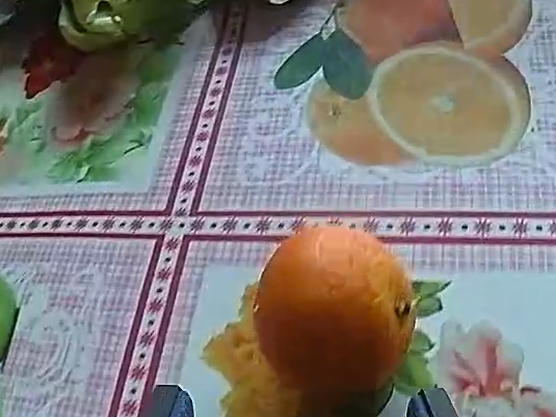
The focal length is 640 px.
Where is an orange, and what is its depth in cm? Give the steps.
Location: (331, 300)
Endpoints: (334, 226), (334, 398)
Apparent size = 398 - 226 = 172 px
Real size ≈ 3.5 cm
Distance from the camera = focal length · real size / apparent size = 640 · 3.5 / 172 = 13.0 cm
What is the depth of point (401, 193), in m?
0.165
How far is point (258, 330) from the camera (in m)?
0.128
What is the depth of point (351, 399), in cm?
13.8
